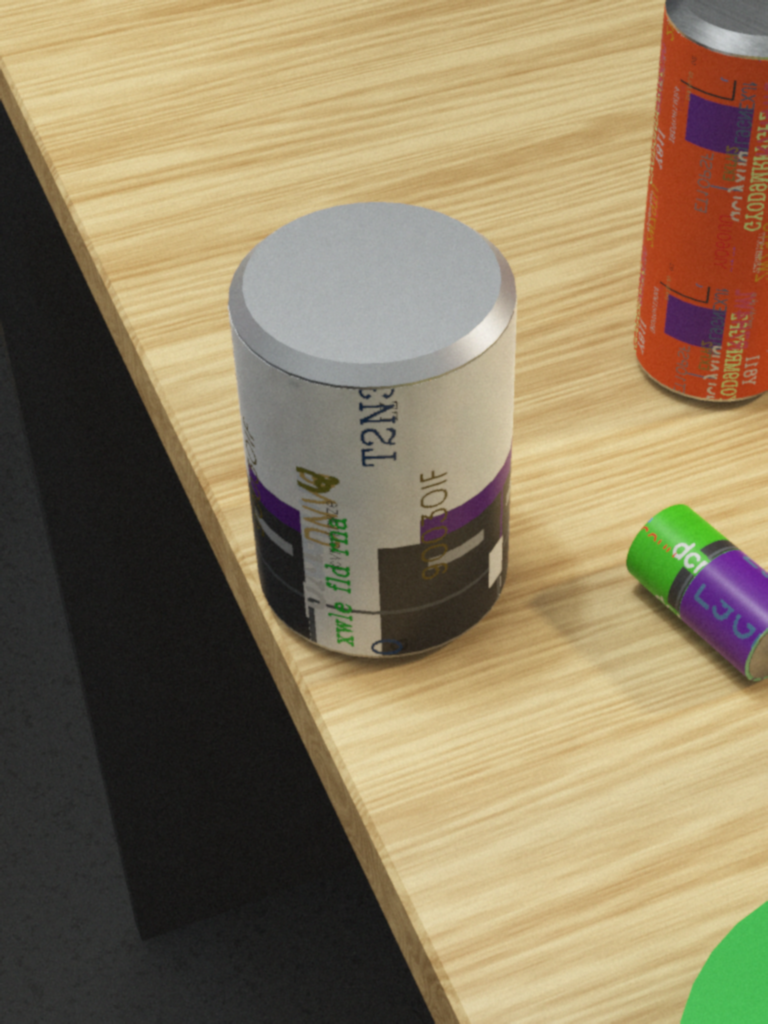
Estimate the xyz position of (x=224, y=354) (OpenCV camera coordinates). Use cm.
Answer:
(-5.4, -5.3, 61.4)

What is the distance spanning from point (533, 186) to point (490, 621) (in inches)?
8.46

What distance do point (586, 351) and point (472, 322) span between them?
0.545 ft

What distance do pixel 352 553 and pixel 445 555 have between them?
26 mm

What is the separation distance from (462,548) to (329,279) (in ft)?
0.271

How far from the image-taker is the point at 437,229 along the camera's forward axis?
0.478 metres

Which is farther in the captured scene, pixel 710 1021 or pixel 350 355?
pixel 350 355

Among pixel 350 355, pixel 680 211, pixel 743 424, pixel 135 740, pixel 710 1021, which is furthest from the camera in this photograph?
pixel 135 740

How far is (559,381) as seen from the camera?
0.600m

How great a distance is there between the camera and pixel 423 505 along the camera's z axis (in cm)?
47.3

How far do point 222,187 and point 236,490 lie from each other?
0.162 metres

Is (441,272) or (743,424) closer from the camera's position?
(441,272)

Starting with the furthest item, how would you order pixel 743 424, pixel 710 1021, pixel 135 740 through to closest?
pixel 135 740 > pixel 743 424 > pixel 710 1021

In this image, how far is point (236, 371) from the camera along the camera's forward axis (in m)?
0.475

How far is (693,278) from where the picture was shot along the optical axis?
1.819ft

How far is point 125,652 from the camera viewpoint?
1206 mm

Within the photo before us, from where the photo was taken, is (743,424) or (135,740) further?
(135,740)

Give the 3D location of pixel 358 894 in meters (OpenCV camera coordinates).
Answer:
(-0.021, 0.308, 1.465)

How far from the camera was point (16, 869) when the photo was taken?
58.68 inches

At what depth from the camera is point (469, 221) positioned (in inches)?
26.09

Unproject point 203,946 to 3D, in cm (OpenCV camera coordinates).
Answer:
(-14.2, 34.3, 143.6)

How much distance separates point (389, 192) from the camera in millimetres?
677

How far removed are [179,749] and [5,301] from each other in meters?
0.427
